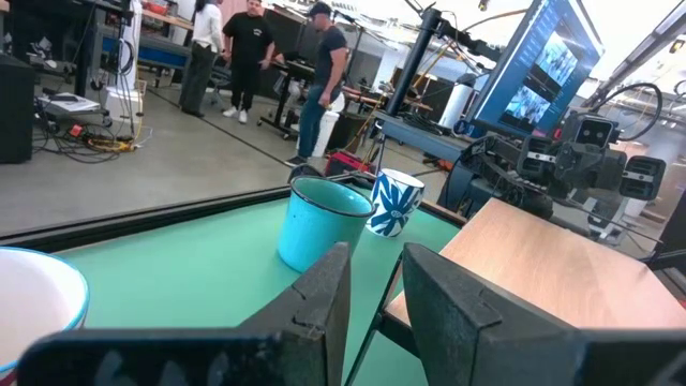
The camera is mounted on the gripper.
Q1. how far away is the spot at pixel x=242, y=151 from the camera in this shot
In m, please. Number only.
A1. 3.33

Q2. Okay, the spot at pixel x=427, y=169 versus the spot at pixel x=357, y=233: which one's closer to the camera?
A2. spot at pixel x=357, y=233

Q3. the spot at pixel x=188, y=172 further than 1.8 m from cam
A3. Yes.

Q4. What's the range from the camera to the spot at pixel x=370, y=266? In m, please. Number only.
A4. 0.49

